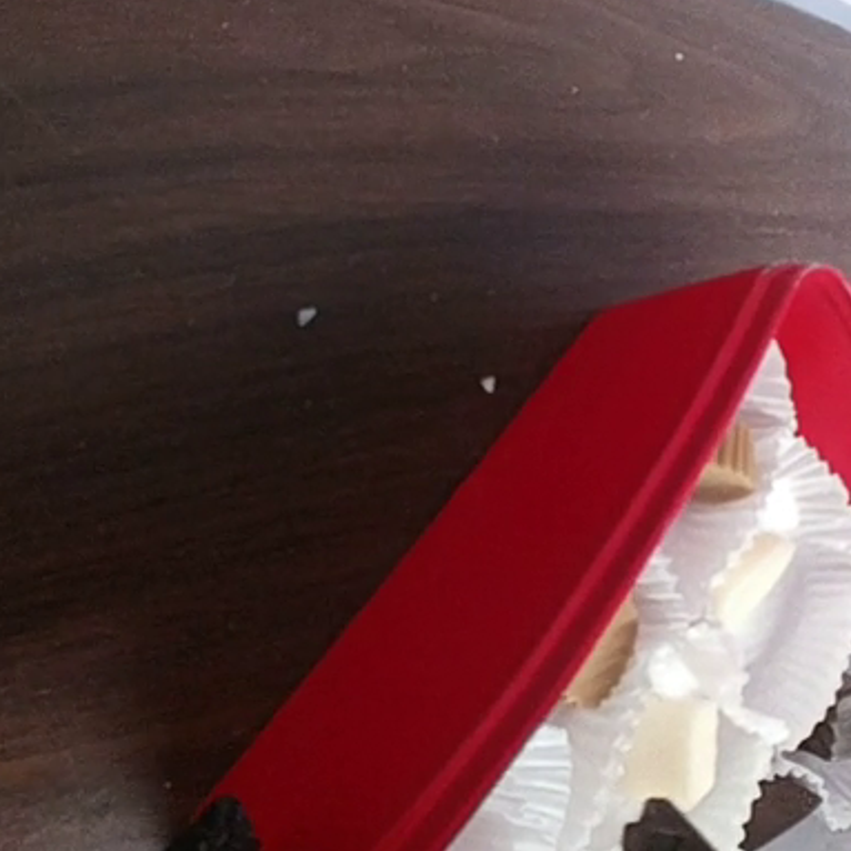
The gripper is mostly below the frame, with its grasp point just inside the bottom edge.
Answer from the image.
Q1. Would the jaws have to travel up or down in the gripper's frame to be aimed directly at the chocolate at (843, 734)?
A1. down

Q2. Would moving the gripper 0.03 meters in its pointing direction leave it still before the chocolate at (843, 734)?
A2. Yes

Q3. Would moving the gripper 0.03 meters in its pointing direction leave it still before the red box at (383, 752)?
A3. No

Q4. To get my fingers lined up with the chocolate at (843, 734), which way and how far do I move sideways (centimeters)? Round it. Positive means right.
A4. 12

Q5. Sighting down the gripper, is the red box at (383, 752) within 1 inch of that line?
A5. Yes

